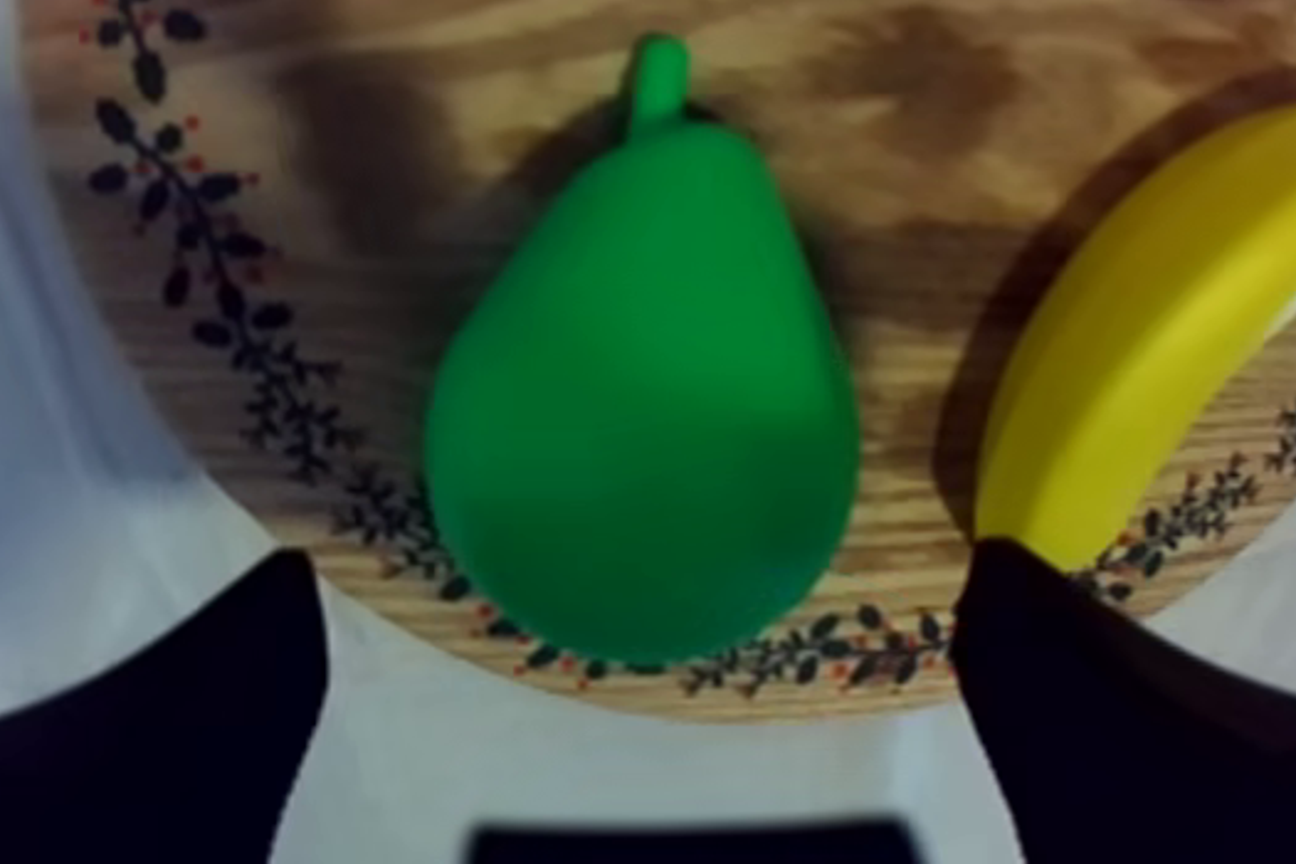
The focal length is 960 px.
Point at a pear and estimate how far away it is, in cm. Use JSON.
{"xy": [645, 443], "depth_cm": 13.9}
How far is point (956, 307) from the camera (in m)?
0.186
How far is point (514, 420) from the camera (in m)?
0.141
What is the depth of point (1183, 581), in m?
0.216
